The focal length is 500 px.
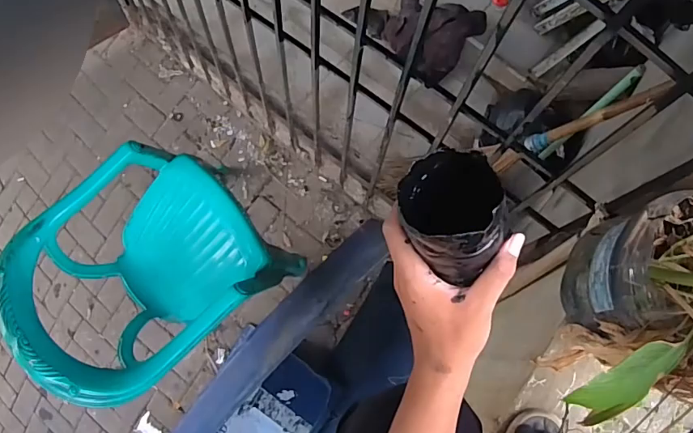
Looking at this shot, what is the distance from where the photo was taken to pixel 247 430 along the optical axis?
5.070 feet

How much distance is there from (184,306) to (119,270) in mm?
241

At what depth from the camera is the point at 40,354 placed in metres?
0.954

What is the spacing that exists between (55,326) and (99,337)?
19.8 cm

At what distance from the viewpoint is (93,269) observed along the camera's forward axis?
133.3 centimetres

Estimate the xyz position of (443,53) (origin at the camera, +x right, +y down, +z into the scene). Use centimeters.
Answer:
(31.6, -56.1, 162.9)

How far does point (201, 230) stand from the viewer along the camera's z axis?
1396 millimetres

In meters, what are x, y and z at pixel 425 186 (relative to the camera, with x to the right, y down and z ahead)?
(0.063, -0.024, 0.398)

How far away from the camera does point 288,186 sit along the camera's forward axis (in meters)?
1.826

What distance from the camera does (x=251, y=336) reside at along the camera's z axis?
5.445ft

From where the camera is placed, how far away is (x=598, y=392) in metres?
0.389

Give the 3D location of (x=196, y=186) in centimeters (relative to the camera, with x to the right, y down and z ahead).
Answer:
(-44.9, -8.8, 143.0)

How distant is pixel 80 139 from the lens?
186.1 centimetres

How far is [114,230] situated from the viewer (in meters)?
1.784

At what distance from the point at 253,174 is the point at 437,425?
60.99 inches
